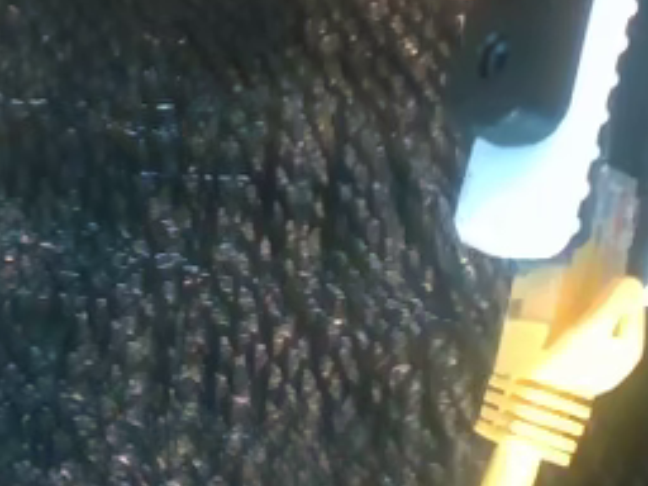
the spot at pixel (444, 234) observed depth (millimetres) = 565
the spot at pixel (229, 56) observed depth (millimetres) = 548
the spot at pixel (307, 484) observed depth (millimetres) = 535
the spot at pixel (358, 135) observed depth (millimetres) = 560
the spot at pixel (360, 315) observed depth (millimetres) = 550
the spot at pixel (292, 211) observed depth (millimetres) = 546
